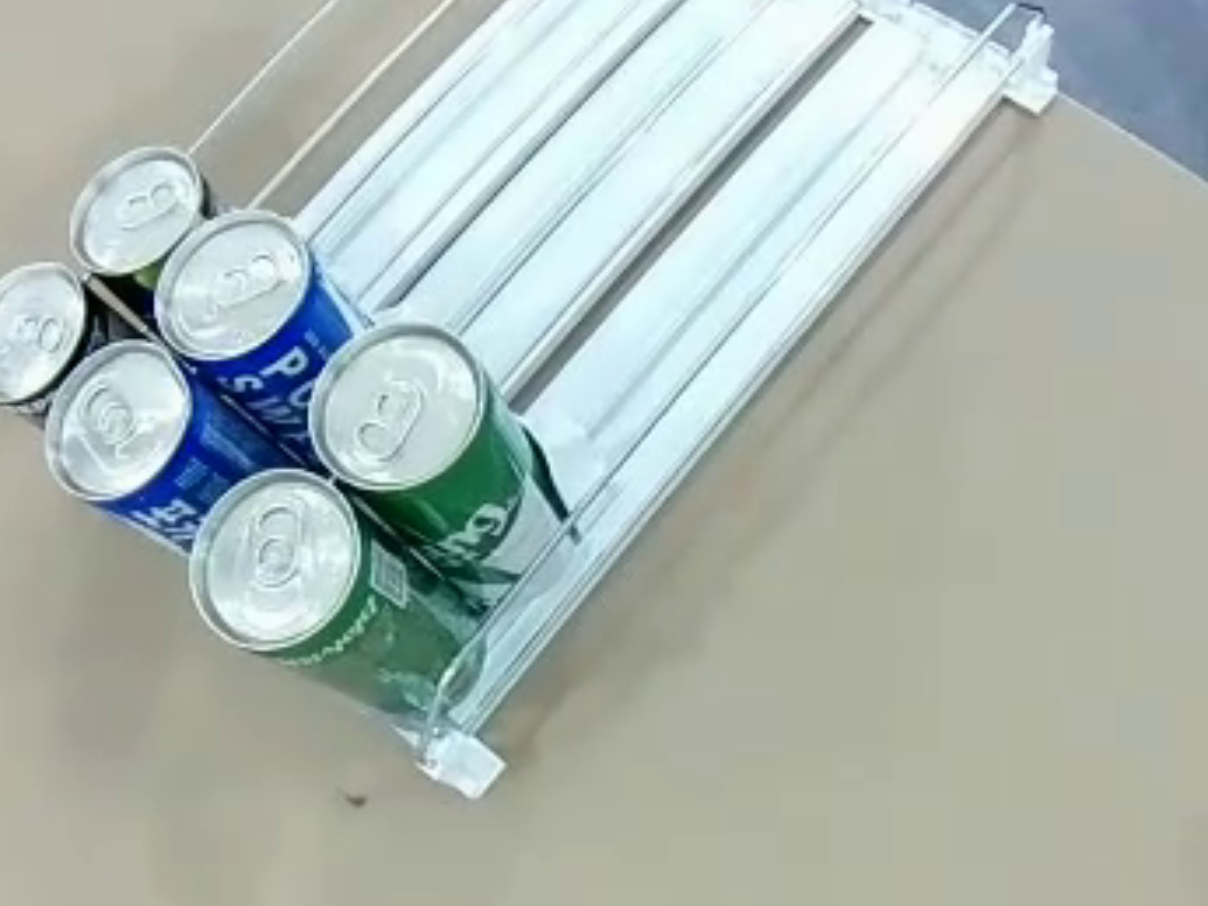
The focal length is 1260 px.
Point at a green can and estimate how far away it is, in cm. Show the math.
Location: (299, 582)
Opposite edges: (294, 662), (365, 522)
Span in the image = sqrt((365 - 294)^2 + (662 - 522)^2) = 157 px
Physical span ≈ 4.4 cm
Distance = focal length * physical span / span in the image = 1260 * 4.4 / 157 = 35.3 cm
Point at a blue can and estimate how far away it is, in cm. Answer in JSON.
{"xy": [253, 313], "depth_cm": 35.8}
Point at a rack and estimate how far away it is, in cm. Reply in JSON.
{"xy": [726, 85], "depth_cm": 50.8}
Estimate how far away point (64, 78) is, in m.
0.576
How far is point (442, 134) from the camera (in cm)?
52.2
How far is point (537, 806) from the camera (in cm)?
45.5
